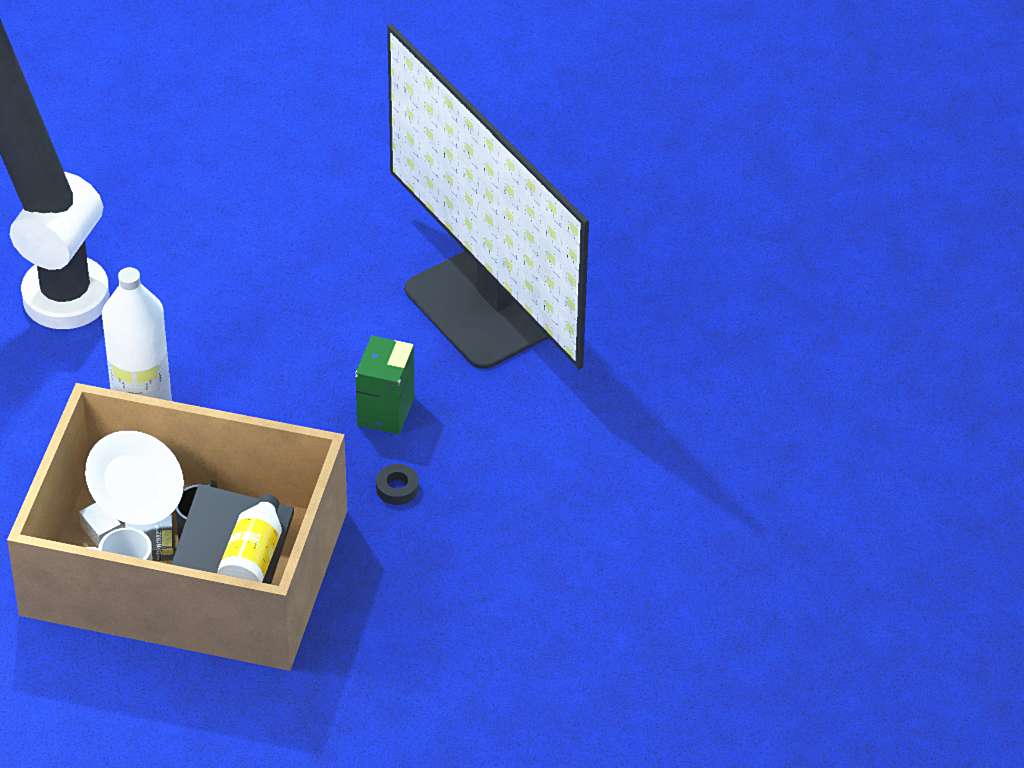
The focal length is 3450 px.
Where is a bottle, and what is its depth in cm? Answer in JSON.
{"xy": [136, 339], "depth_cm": 494.8}
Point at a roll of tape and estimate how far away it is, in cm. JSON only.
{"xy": [398, 493], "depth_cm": 502.8}
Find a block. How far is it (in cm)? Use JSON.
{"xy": [97, 523], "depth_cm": 496.0}
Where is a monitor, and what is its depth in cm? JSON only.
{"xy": [489, 218], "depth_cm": 513.3}
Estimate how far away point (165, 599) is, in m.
4.781
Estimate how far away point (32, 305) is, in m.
5.249
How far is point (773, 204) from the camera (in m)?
5.458
